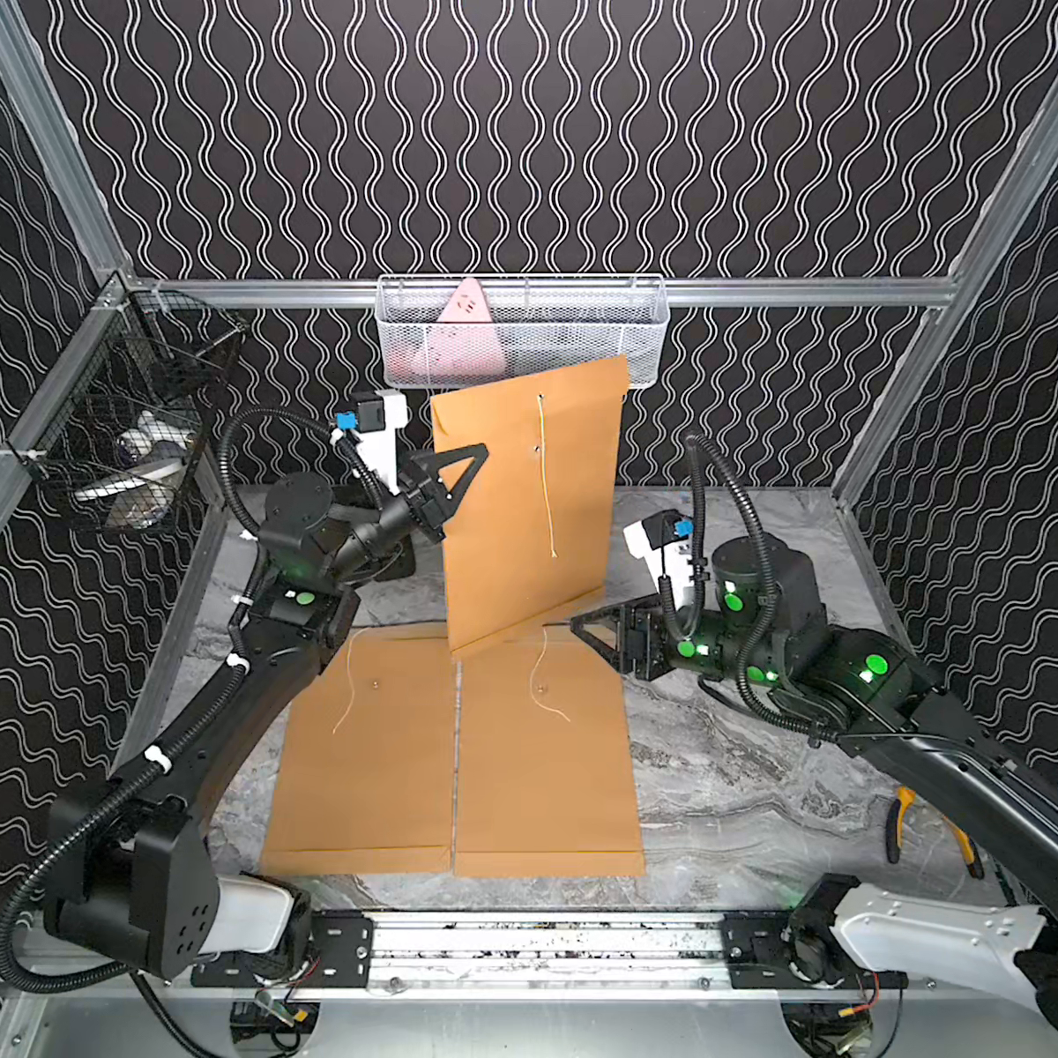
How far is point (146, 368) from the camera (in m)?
0.96
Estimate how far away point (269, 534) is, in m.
0.54
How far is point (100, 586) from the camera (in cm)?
91.1
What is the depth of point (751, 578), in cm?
47.7
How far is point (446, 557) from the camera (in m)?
0.70
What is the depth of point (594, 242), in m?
0.92
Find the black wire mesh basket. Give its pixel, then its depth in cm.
(119, 444), 85.0 cm
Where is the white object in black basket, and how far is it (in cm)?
(152, 453), 87.1 cm
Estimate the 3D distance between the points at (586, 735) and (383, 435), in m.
0.54
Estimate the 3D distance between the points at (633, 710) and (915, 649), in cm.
49.6
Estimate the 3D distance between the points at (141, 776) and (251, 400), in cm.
82.0
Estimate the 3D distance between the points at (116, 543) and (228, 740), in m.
0.62
